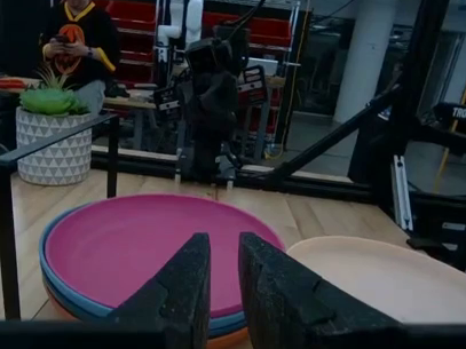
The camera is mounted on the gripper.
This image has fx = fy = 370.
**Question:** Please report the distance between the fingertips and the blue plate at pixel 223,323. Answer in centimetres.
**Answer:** 15.7 cm

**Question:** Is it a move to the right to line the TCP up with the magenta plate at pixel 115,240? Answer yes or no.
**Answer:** no

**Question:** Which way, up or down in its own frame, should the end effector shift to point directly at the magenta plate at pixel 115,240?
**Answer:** down

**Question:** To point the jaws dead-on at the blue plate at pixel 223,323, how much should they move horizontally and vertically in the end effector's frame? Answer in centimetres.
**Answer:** right 0.9 cm, then down 11.5 cm

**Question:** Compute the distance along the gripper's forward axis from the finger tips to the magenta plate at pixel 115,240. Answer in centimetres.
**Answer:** 21.5 cm

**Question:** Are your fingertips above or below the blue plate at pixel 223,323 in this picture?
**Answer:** above

